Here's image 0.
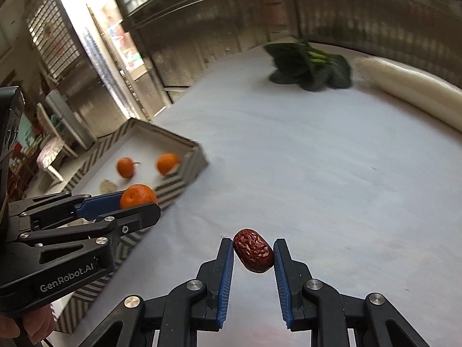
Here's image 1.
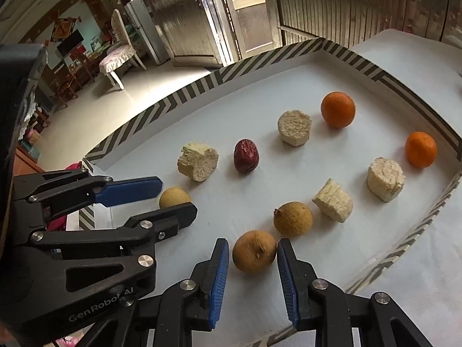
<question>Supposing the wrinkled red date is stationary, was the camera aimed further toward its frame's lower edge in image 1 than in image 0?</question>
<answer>yes</answer>
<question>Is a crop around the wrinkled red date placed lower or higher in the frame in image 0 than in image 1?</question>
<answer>lower</answer>
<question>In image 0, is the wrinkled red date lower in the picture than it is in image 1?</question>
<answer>yes</answer>
